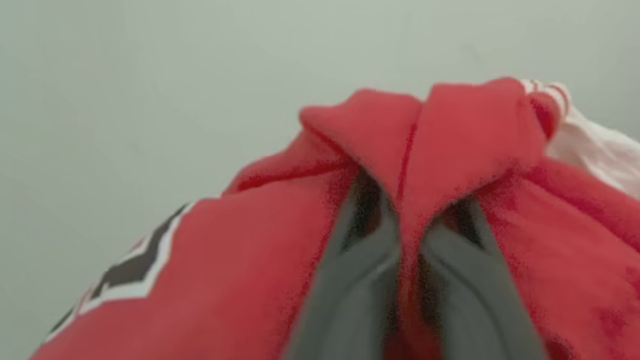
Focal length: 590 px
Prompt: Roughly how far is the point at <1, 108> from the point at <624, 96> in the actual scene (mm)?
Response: 836 mm

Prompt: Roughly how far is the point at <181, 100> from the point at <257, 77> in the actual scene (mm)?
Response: 84 mm

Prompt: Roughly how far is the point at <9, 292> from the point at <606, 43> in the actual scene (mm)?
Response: 830 mm

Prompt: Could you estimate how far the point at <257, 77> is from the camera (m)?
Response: 0.660 m

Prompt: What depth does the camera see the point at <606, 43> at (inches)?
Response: 31.5 in

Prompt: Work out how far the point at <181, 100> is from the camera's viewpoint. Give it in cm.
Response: 64.5 cm

